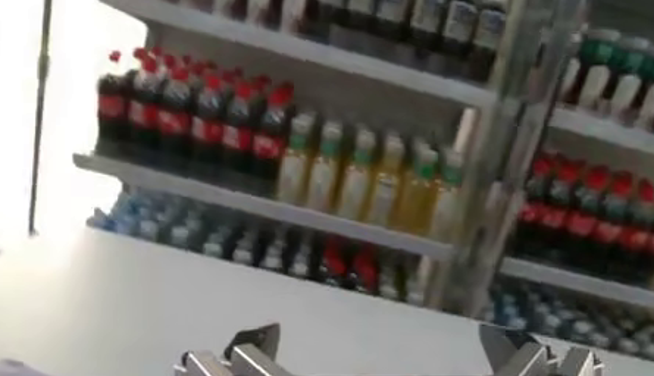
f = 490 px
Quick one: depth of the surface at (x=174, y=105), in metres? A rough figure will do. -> Roughly 1.08m.
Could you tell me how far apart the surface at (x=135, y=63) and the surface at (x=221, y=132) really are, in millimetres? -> Just about 262mm.
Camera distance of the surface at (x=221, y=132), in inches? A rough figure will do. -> That's 43in.
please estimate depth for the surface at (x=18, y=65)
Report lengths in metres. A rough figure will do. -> Looks like 1.75m.
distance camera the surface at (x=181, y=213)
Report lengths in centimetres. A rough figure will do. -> That's 128cm.
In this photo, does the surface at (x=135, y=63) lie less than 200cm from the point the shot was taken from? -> Yes.
